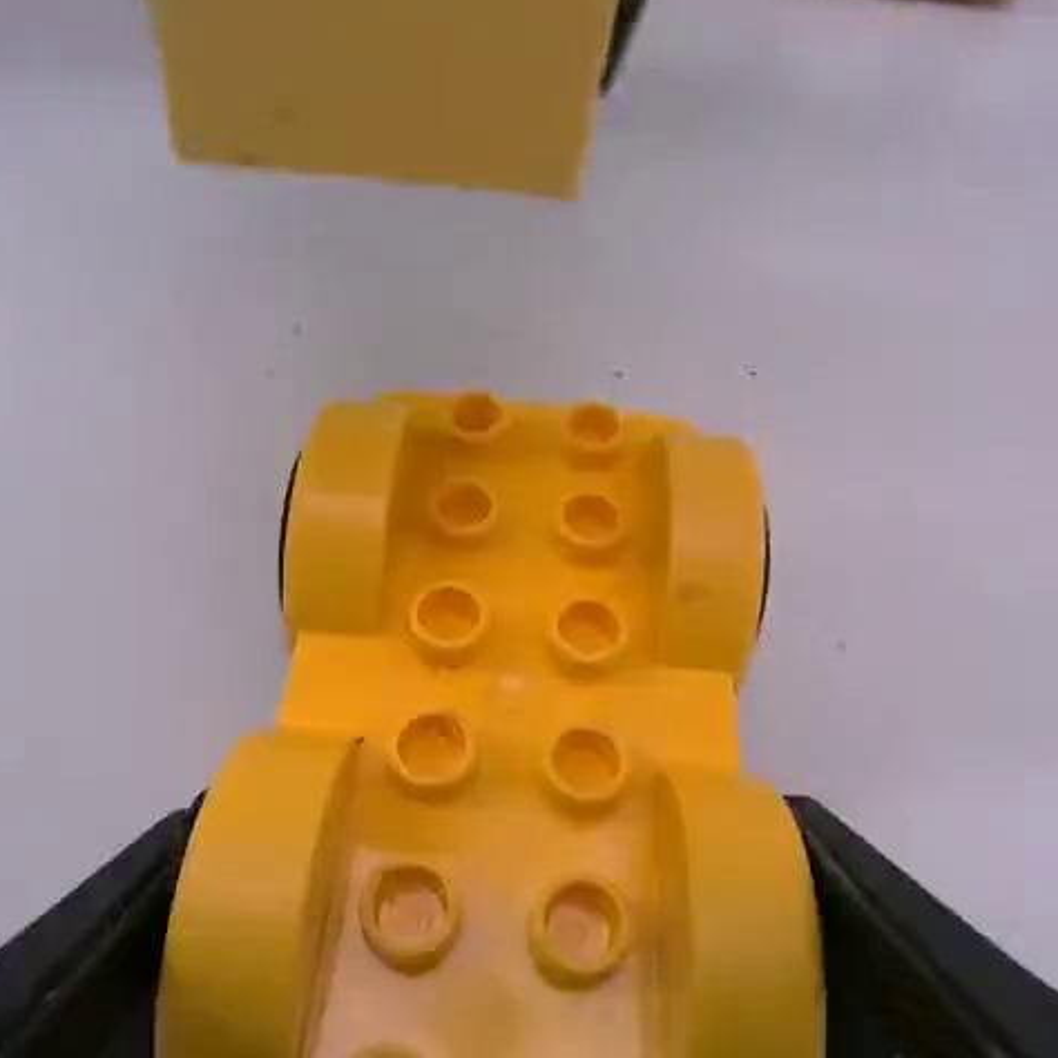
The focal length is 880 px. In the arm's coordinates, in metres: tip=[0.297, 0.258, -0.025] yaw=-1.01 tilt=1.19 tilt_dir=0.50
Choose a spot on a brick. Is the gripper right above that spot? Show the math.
Brick: at (376, 90)
Where the gripper would land: (498, 853)
Error right in the picture ≈ -0.017 m
Error up in the picture ≈ 0.029 m
Picture right, in the arm's axes = (cos(yaw), sin(yaw)) = (cos(-1.01), sin(-1.01)) = (0.532, -0.847)
Picture up, in the arm's axes = (-sin(yaw), cos(yaw)) = (0.847, 0.532)
Move = error right * picture right + error up * picture up = -0.017 * (0.532, -0.847) + 0.029 * (0.847, 0.532) = (0.016, 0.030) m
Goal = tip + move = (0.297, 0.258) + (0.016, 0.030) = (0.313, 0.288) m
Length of the move = sqrt(0.016^2 + 0.030^2) = 0.034 m
Lined up (within 0.02 m)? 0.034 >= 0.02, so no
